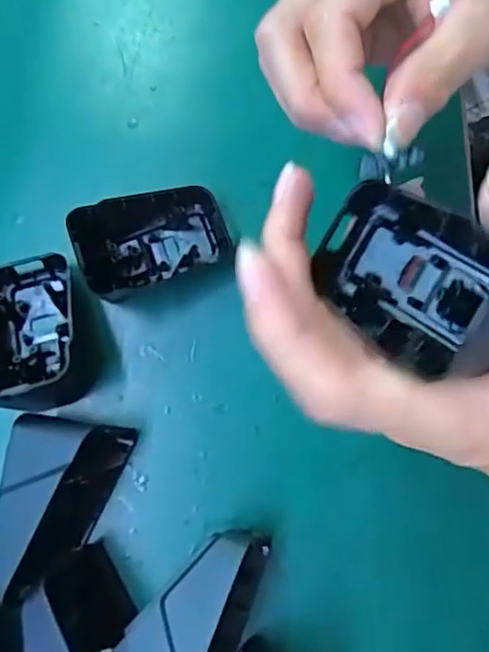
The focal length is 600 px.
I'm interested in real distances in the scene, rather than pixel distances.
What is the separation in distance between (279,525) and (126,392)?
0.093 metres

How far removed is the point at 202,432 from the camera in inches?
11.69

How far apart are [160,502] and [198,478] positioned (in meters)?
0.019

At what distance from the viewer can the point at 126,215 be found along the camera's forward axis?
0.937 feet

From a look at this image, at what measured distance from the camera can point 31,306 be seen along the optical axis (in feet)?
1.023

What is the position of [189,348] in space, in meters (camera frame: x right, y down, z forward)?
(-0.024, 0.006, 0.302)

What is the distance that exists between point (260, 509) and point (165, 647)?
6.4cm

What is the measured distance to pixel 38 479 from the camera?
0.260 meters

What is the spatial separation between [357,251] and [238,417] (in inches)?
4.74

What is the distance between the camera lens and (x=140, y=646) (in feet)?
0.842

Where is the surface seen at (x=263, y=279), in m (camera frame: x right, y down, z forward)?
(0.006, -0.014, 0.157)

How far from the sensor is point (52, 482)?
0.255 metres

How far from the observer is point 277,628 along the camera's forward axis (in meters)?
0.287

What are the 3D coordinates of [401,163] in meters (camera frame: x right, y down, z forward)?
(0.051, -0.053, 0.179)

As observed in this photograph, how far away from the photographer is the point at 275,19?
0.188 meters

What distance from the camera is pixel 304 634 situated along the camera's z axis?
11.40 inches

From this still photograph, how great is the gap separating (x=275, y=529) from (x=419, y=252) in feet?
0.502

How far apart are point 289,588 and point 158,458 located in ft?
0.264
